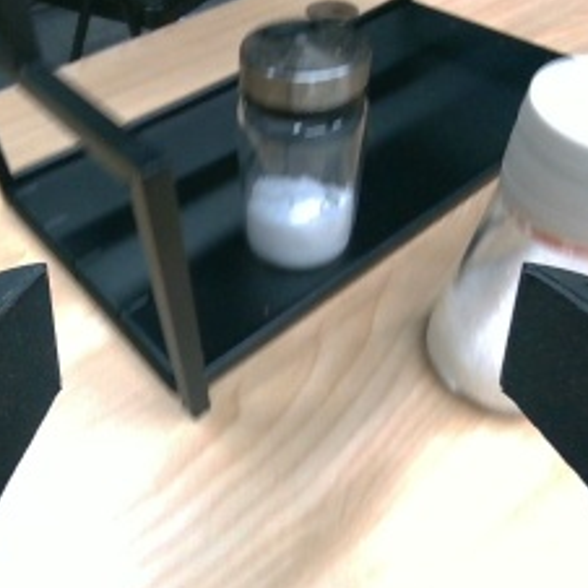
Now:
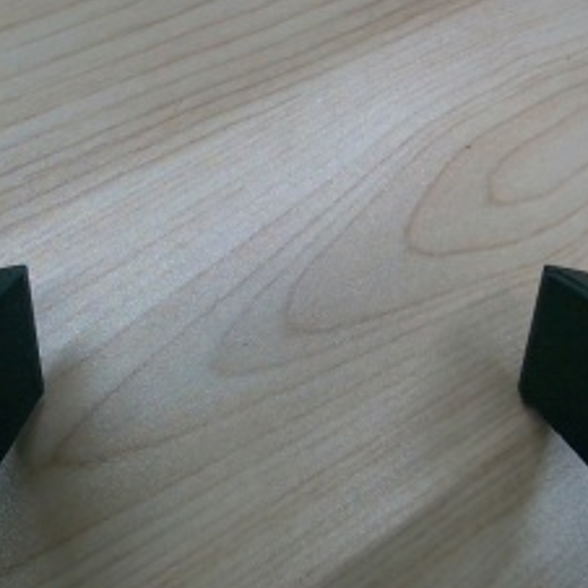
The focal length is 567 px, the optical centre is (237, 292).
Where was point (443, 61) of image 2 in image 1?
[356, 453]
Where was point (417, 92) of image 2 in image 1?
[339, 487]
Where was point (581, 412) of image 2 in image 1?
on the gripper
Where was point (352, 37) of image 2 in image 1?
[287, 440]
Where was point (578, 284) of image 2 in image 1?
on the gripper
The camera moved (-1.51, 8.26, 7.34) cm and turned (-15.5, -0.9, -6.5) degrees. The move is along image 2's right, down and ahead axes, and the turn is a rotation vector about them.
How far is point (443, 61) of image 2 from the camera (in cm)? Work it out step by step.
In image 1: (356, 453)
Lens distortion: small
With the camera's turn undone = (356, 453) rotated by (15.5, 0.9, 6.5) degrees = (350, 308)
Shift in y = 308 - 61 = 247 px
Pixels from centre = 308 - 292 = 16 px
Depth = (focal length × move down - pixels from centre × move ahead) / shift = (567 × 8.26 - 16 × 7.34) / 247 = (4683.42 - 117.44) / 247 = 4565.98 / 247 = 18.5 cm
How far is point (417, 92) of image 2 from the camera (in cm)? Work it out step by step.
In image 1: (339, 487)
Lens distortion: small
With the camera's turn undone = (339, 487) rotated by (15.5, 0.9, 6.5) degrees = (329, 337)
Shift in y = 337 - 92 = 245 px
Pixels from centre = 337 - 292 = 45 px
Depth = (focal length × move down - pixels from centre × move ahead) / shift = (567 × 8.26 - 45 × 7.34) / 245 = (4683.42 - 330.3) / 245 = 4353.12 / 245 = 17.8 cm
